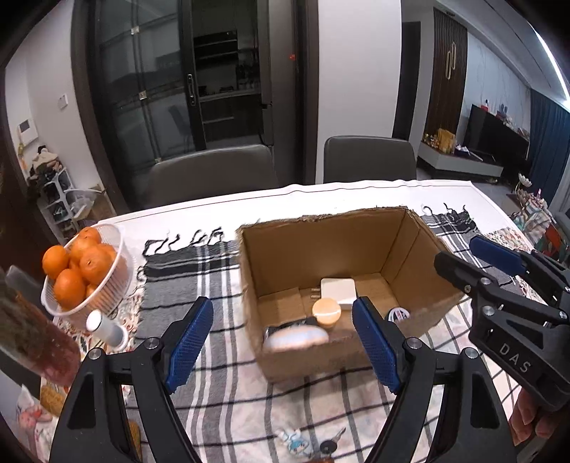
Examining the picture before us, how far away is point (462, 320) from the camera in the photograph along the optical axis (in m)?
0.279

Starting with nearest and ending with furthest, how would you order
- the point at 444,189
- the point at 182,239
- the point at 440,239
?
the point at 440,239 → the point at 182,239 → the point at 444,189

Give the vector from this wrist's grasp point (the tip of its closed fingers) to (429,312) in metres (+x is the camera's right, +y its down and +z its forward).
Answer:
(0.135, 0.029, 0.030)

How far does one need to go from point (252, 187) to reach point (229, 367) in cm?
45.9

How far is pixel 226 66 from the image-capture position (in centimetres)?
243.0

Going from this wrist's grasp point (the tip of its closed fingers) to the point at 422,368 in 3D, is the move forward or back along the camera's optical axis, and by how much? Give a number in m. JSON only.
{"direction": "back", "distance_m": 0.074}

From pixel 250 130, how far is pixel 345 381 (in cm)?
325.3

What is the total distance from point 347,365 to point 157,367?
0.262 meters

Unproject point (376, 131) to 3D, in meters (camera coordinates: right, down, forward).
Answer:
(0.662, -0.782, 1.310)

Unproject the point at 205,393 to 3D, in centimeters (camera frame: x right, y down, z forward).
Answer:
(-10.5, 20.6, 23.2)

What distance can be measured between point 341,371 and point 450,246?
0.395 meters

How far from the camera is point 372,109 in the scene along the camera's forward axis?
1.188m

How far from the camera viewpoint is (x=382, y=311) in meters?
0.307

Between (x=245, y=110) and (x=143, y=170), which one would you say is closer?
(x=143, y=170)

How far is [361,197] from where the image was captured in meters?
0.550

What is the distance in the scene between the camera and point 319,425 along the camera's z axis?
20.2 cm

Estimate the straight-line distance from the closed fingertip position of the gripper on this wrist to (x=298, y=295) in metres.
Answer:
0.210

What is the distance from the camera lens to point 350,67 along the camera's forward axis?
970 mm

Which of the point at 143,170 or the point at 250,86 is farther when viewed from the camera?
the point at 250,86

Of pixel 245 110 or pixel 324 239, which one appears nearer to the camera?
pixel 324 239

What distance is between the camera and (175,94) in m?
1.005

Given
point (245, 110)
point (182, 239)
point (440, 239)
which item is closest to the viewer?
point (440, 239)

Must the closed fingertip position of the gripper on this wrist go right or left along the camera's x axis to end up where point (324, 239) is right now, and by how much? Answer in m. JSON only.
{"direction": "right", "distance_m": 0.054}

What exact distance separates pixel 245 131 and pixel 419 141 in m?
2.419

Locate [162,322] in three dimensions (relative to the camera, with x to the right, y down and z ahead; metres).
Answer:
(-0.199, 0.133, 0.309)

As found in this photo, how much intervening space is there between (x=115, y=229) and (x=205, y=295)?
0.270 metres

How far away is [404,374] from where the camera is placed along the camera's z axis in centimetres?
5.8
